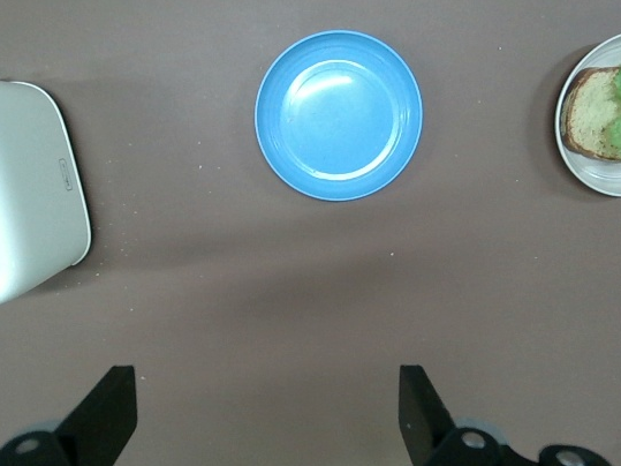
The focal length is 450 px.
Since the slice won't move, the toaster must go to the right in the image to meet it.
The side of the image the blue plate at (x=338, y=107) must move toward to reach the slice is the right.
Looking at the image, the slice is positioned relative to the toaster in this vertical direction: up.
